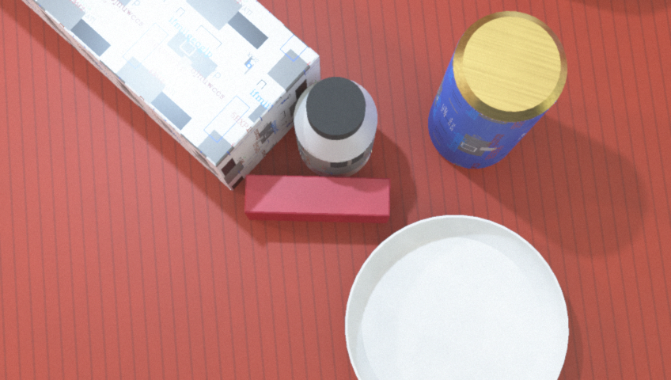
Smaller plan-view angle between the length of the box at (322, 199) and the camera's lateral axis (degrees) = 1°
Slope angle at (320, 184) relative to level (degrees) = 0°
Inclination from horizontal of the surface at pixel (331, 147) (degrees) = 63°
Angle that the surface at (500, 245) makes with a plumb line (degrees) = 39°
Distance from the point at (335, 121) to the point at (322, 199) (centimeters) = 6 centimeters
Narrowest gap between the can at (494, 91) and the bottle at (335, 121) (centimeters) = 3 centimeters
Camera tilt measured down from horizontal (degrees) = 81°
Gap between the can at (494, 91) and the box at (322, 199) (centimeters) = 4 centimeters
